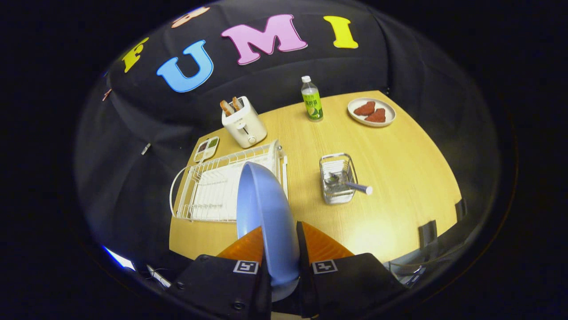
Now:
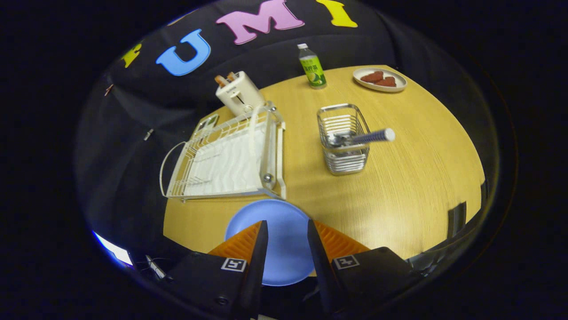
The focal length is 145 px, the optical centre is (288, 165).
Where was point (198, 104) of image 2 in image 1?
[196, 122]
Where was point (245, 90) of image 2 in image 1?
[250, 121]
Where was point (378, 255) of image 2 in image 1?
[359, 260]
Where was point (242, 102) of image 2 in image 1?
[247, 133]
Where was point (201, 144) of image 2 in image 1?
[206, 169]
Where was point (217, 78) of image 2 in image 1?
[222, 104]
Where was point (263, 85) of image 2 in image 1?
[263, 110]
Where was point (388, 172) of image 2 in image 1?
[369, 202]
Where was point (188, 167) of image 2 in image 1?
[194, 190]
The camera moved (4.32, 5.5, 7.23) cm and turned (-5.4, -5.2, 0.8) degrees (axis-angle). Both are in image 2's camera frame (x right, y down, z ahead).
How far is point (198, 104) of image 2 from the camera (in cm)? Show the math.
Same point in image 1: (196, 122)
Lens distortion: too large to triangulate
Estimated depth ~ 68.3 cm
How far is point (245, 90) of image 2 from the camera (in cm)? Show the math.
Same point in image 1: (250, 121)
Lens distortion: too large to triangulate
Estimated depth ~ 38.5 cm
